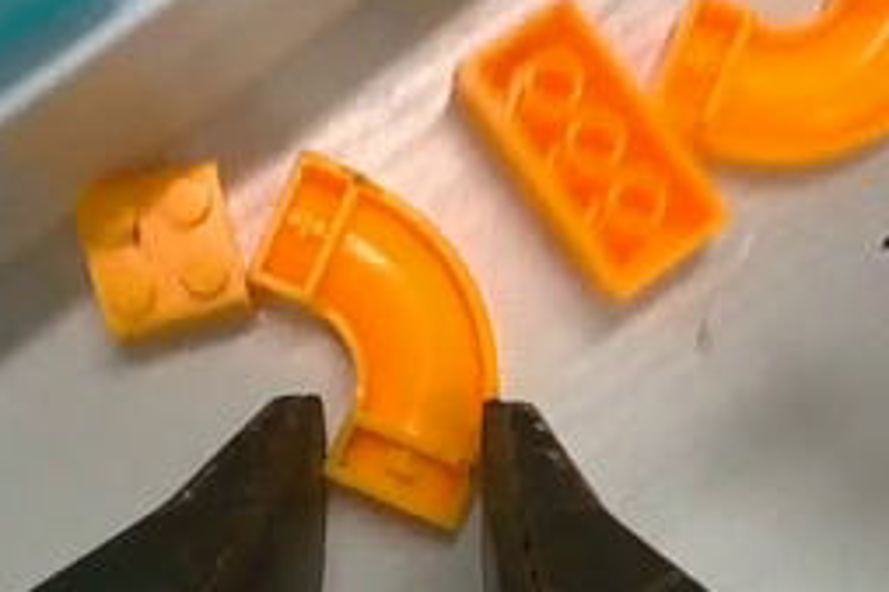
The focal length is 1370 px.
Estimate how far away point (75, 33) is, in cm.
15.5
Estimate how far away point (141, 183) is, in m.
0.150
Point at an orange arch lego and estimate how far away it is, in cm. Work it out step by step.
Position in the image: (348, 253)
Edge pixels: (313, 155), (460, 522)
Size in pixels = sqrt((460 - 313)^2 + (522 - 155)^2) = 395 px
Physical size ≈ 4.4 cm
Distance from the camera = focal length * physical size / size in pixels = 1370 * 4.4 / 395 = 15.3 cm
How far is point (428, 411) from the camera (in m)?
0.151
